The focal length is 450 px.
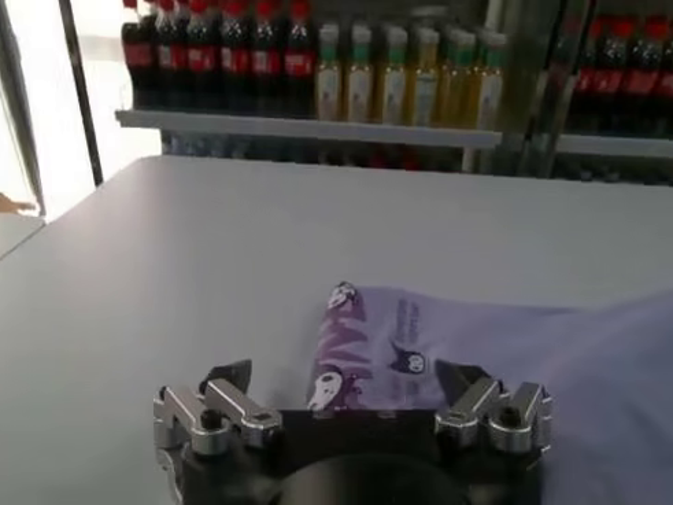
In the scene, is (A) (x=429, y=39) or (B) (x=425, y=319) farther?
(A) (x=429, y=39)

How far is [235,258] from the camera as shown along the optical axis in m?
0.36

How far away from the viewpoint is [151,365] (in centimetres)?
25.2

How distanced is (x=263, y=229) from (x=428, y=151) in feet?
3.19

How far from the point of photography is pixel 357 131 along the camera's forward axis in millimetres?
1037

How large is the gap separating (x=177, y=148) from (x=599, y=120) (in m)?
1.09

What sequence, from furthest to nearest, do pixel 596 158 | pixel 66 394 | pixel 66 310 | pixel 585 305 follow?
pixel 596 158 → pixel 585 305 → pixel 66 310 → pixel 66 394

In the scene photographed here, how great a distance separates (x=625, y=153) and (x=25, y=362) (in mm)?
1219

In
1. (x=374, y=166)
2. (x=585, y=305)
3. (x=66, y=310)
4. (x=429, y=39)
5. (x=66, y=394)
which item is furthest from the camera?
(x=374, y=166)

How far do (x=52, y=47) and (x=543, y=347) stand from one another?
1882 millimetres

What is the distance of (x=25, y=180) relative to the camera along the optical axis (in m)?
1.81

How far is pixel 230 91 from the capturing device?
40.36 inches

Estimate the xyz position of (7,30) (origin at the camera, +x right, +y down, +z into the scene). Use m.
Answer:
(-1.143, -0.768, 1.522)

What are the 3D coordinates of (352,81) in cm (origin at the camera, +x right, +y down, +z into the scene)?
(3.5, -37.8, 101.0)

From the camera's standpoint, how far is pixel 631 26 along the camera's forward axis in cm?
99.8

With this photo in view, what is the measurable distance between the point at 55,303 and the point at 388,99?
0.88 meters

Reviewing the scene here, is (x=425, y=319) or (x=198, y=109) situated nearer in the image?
(x=425, y=319)

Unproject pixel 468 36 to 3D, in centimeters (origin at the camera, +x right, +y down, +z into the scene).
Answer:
(28.5, -46.8, 99.8)

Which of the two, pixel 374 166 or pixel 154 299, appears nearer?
pixel 154 299

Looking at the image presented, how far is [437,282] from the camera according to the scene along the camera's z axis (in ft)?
1.14

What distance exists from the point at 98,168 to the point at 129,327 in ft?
2.84

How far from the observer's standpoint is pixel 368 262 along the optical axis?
368mm

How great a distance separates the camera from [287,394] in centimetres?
24.2
